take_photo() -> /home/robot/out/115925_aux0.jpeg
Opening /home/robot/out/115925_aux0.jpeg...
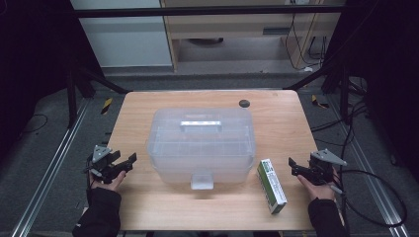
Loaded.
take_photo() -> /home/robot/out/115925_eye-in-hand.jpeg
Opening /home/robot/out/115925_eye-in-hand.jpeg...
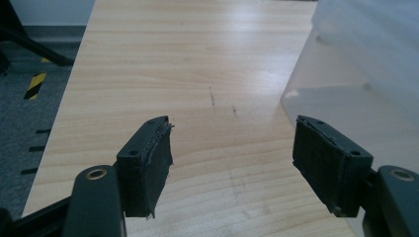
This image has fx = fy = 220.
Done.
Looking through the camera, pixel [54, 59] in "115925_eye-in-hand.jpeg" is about 42.3 in away.
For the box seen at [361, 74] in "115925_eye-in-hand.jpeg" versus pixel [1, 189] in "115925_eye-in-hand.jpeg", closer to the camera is the box seen at [361, 74] in "115925_eye-in-hand.jpeg".
